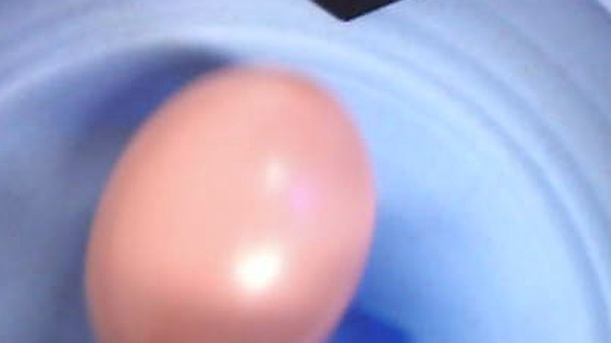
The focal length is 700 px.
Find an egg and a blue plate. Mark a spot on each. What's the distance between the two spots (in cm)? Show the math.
Egg: pixel (233, 225), depth: about 14.0 cm
Blue plate: pixel (571, 260), depth: about 16.7 cm
Difference across the image: about 7.8 cm
Depth difference = 16.7 - 14.0 = 2.7 cm
Distance = sqrt(difference across the image^2 + depth difference^2) = sqrt(7.8^2 + 2.7^2) = 8.3 cm
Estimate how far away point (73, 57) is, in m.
0.158
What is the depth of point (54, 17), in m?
0.152
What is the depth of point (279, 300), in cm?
14.5
